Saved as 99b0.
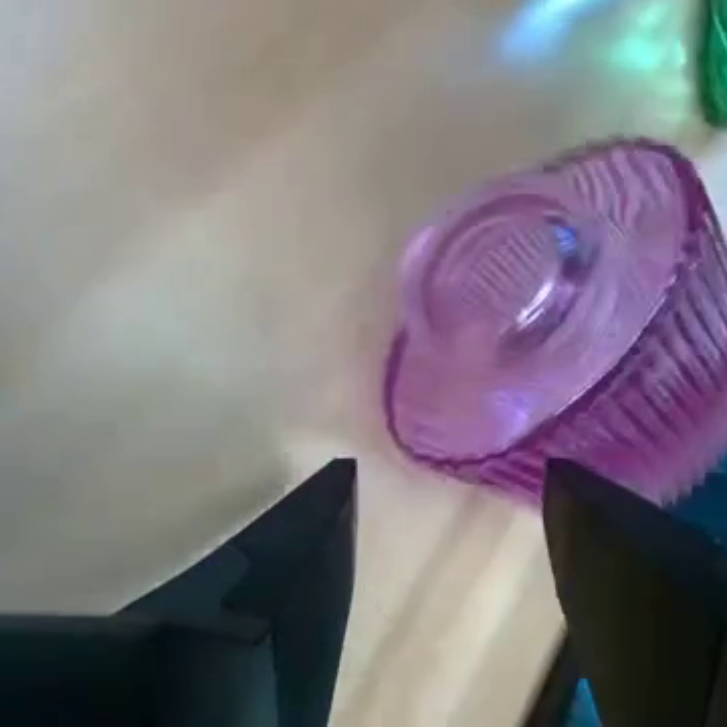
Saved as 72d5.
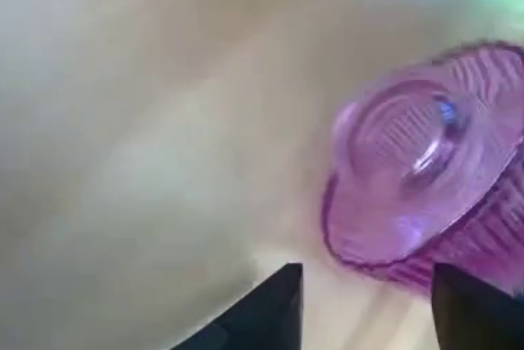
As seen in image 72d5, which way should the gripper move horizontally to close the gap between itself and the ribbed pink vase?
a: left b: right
b: right
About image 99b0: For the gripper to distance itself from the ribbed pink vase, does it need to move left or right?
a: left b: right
a: left
